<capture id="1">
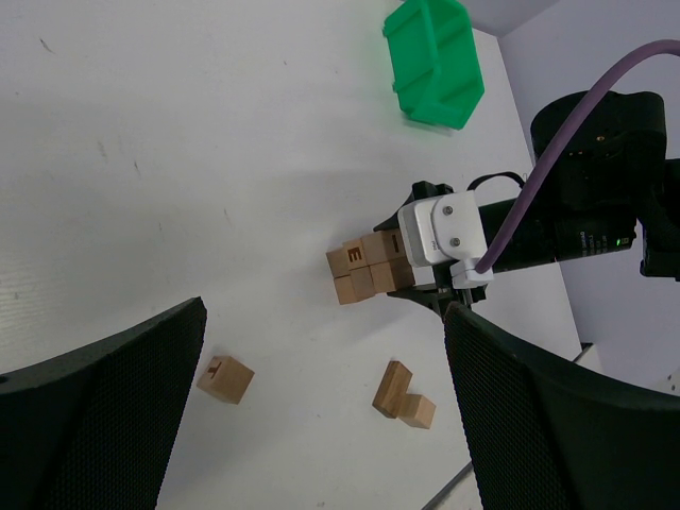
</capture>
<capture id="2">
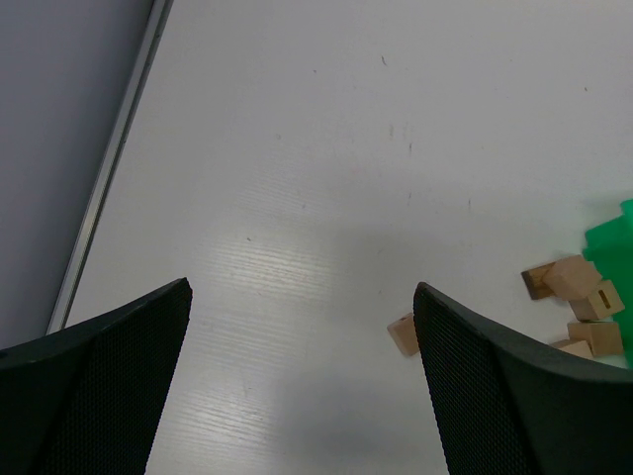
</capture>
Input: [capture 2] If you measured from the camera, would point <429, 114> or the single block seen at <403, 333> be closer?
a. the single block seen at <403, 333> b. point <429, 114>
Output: a.
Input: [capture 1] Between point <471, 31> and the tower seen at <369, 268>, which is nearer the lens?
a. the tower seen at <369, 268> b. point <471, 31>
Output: a.
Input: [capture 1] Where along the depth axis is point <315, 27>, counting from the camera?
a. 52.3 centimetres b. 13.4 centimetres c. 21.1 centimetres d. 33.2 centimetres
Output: a.
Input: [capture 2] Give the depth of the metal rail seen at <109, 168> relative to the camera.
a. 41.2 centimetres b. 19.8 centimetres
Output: a.
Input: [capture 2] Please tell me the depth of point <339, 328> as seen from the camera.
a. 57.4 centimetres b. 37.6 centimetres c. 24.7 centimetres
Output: b.
